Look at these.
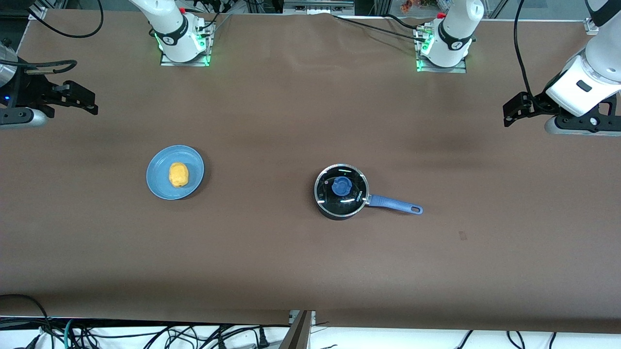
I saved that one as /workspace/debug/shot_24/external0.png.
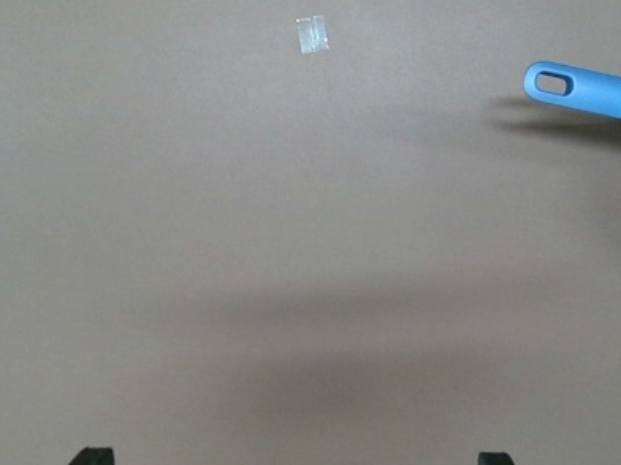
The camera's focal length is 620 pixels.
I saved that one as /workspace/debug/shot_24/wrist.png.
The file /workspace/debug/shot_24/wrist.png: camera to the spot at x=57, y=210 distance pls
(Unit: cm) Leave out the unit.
58.9
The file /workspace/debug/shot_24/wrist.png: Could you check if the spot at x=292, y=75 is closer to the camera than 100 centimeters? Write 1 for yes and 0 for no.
1
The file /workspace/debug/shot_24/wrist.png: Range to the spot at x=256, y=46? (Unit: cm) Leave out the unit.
55.2
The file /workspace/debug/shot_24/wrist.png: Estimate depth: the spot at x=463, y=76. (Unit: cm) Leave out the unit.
54.0
